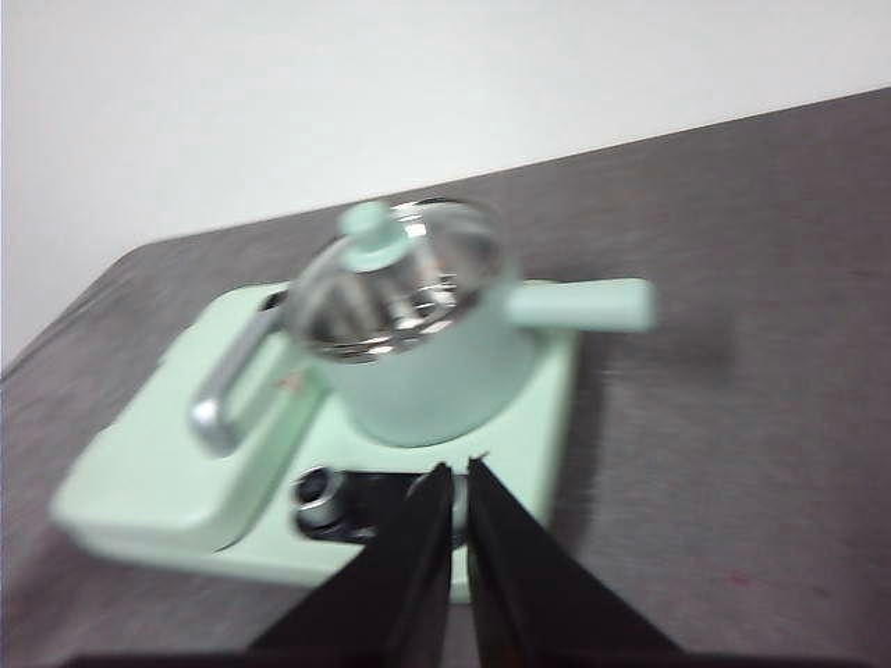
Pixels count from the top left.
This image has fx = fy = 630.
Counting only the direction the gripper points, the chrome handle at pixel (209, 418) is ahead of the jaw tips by 25.1 cm.
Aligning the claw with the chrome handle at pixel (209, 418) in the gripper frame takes 15.8 cm to the left and 12.5 cm down.
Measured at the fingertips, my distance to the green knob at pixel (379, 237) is 28.4 cm.
